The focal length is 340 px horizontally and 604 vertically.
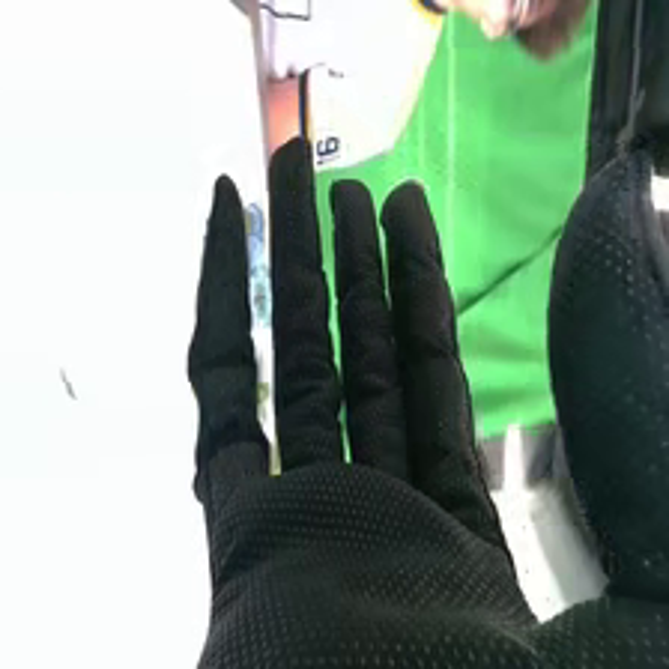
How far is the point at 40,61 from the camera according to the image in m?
0.143

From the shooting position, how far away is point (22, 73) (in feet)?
0.445

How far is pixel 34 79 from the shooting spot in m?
0.140

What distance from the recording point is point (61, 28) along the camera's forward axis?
15.2 cm
